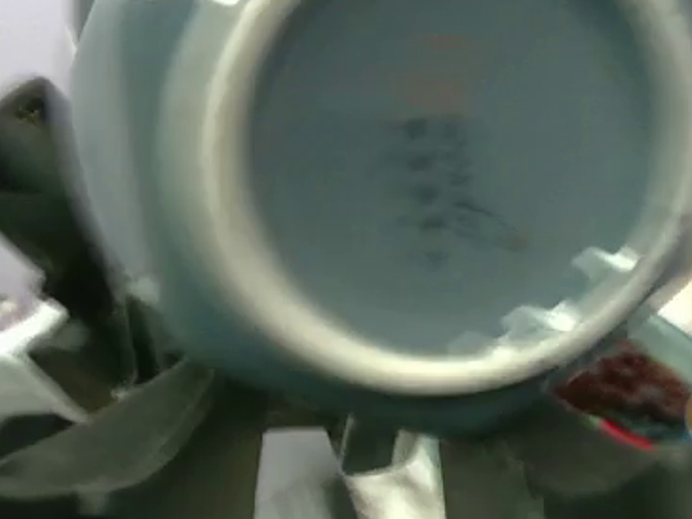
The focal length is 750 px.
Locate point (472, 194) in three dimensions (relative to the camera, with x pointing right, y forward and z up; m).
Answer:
(0.016, 0.092, 0.008)

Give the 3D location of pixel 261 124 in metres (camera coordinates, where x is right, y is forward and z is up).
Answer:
(-0.010, 0.090, 0.016)

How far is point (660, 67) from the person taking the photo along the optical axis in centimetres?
8.7

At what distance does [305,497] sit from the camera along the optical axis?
0.917 m

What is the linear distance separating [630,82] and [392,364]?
0.148 feet

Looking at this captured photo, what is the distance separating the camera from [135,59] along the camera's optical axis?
0.296 ft

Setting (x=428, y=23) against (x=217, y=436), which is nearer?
(x=428, y=23)

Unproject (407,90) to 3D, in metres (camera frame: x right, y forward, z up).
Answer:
(0.008, 0.090, 0.021)

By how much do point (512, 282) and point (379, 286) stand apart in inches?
0.66

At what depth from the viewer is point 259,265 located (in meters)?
0.091

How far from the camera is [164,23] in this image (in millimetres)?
88

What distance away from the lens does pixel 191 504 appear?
0.316ft

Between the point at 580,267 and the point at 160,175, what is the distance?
0.053 meters

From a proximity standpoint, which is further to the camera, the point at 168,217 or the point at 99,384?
the point at 99,384

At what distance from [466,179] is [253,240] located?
0.027 meters

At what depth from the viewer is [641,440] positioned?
2.135 feet

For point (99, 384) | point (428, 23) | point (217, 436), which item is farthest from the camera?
point (99, 384)

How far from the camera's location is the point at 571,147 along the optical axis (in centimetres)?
9.1

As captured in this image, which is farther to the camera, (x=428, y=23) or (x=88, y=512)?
(x=428, y=23)

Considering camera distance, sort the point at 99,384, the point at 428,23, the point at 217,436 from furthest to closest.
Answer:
1. the point at 99,384
2. the point at 217,436
3. the point at 428,23

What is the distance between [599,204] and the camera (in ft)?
0.300

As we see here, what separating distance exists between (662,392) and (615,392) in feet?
0.137

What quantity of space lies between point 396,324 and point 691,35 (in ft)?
0.163
